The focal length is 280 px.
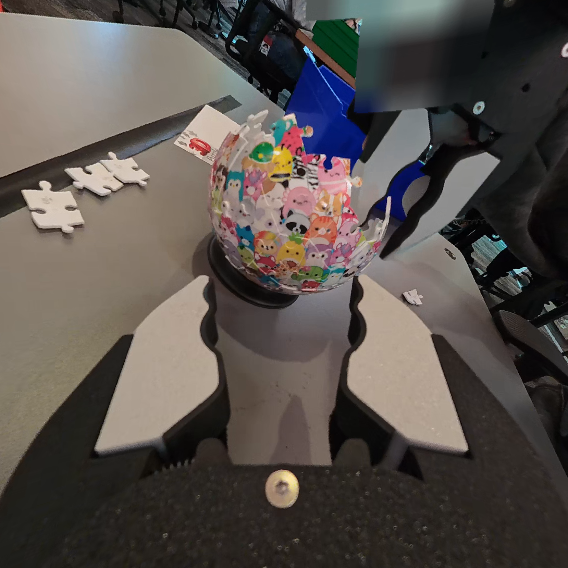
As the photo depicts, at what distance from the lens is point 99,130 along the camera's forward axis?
0.816 ft

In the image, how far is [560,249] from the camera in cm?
31.4

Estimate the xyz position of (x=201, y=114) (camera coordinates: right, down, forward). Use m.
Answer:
(-0.107, -0.218, 0.371)

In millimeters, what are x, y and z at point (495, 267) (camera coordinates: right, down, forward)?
(2145, -161, 2781)

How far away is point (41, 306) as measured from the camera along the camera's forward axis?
14.1 cm

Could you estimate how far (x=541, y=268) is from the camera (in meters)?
0.348

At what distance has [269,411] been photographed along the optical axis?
17.0 cm

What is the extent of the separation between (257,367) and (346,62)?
5.497ft

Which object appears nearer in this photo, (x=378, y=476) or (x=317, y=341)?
(x=378, y=476)

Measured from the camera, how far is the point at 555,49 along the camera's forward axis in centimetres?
14.4

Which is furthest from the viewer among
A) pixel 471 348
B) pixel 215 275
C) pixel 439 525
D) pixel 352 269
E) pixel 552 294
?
pixel 552 294

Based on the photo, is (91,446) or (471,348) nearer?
(91,446)

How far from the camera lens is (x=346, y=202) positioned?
0.145 meters

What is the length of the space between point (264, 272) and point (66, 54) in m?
0.324

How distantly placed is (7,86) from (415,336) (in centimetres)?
33.2

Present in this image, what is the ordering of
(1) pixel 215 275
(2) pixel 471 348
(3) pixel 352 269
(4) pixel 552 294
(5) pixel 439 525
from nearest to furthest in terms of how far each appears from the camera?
(5) pixel 439 525, (3) pixel 352 269, (1) pixel 215 275, (2) pixel 471 348, (4) pixel 552 294

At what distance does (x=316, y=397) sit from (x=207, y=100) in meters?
0.423

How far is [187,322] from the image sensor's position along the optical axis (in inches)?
3.71

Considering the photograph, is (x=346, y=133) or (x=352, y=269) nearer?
(x=352, y=269)

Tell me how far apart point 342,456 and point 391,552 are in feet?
0.056

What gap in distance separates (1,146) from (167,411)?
23.1 cm

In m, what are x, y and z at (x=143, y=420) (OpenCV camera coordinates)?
(-0.033, 0.032, 0.063)

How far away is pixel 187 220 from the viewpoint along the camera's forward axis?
0.237m
